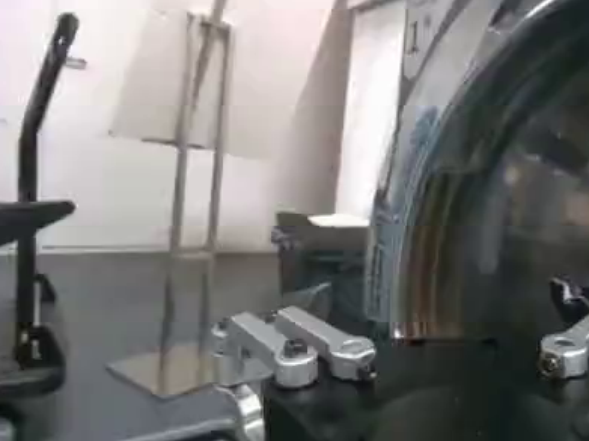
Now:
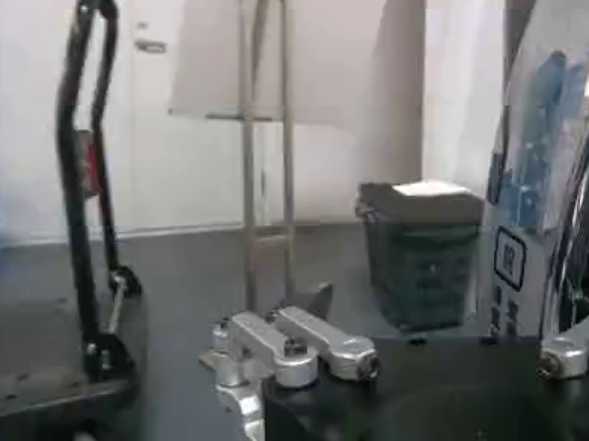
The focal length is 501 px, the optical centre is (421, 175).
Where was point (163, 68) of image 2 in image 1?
[86, 85]
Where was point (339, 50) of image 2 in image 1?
[272, 92]
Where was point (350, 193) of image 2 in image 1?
[264, 225]
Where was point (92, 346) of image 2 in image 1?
[25, 336]
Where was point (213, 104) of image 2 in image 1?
[152, 129]
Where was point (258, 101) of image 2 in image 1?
[194, 130]
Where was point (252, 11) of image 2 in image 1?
[197, 51]
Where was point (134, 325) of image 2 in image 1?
[55, 327]
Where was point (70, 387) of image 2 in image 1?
out of view
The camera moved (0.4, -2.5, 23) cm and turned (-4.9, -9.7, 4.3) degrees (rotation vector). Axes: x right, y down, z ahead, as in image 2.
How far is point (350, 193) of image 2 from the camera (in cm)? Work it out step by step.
In image 1: (264, 225)
Lens distortion: small
With the camera's turn undone = (264, 225) rotated by (4.9, 9.7, -4.3) degrees = (356, 189)
Shift in x = 356 - 350 = 6 px, too small to triangulate
Depth: about 333.0 cm
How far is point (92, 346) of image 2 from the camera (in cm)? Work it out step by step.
In image 1: (25, 336)
Lens distortion: too large to triangulate
Depth: about 85.6 cm
